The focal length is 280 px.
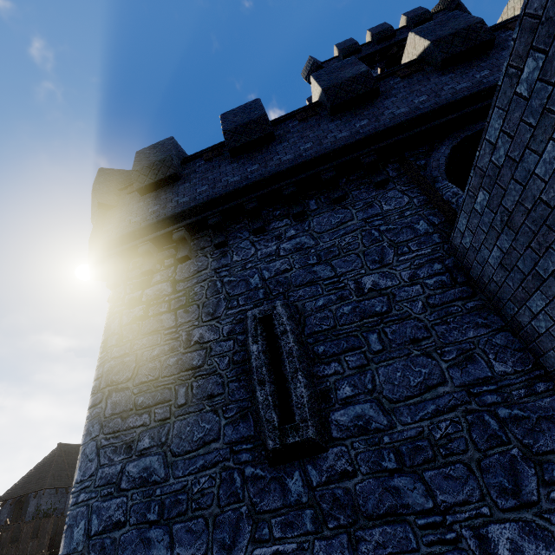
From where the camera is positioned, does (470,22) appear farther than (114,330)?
Yes

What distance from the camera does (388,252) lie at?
5.34m

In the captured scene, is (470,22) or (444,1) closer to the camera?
(470,22)

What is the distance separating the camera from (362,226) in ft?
19.3

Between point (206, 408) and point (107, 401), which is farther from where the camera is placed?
point (107, 401)

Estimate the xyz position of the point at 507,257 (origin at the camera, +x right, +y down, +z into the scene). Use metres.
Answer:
(2.98, -0.26, 3.59)

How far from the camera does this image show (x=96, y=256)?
7.35 metres

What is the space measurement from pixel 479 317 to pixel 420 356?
1107 mm

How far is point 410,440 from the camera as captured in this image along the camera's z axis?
145 inches

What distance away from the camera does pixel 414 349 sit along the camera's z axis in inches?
168

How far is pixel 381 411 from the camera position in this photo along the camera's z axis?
156 inches

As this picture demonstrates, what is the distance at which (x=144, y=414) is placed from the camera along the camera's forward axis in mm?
5008

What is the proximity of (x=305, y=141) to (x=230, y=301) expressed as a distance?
4725mm

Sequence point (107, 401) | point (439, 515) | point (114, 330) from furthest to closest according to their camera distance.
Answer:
point (114, 330)
point (107, 401)
point (439, 515)

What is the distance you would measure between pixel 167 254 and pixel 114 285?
1516 mm

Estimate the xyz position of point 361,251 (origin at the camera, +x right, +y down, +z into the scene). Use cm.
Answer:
(167, -51, 554)

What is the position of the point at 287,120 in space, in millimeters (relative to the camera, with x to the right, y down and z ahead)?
(297, -4688, 8266)

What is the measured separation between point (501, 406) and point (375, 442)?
168 centimetres

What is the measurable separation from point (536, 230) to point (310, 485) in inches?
163

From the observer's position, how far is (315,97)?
870cm

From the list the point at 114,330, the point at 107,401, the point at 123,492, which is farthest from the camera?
the point at 114,330

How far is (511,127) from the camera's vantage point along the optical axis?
2.88 m

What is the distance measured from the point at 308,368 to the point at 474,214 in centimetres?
335
